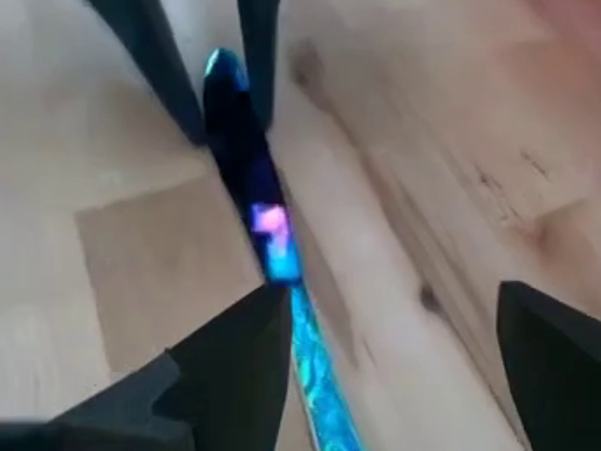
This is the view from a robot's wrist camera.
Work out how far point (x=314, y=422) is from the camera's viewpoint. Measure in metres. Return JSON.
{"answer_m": 0.154}
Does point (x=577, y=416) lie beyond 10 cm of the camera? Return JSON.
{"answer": false}
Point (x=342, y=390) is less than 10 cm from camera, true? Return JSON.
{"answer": false}
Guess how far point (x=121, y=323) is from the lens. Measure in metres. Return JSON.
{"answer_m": 0.168}
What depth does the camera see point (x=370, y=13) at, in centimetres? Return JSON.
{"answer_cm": 25.3}
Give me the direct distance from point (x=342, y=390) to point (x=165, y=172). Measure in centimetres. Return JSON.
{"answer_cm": 9.5}
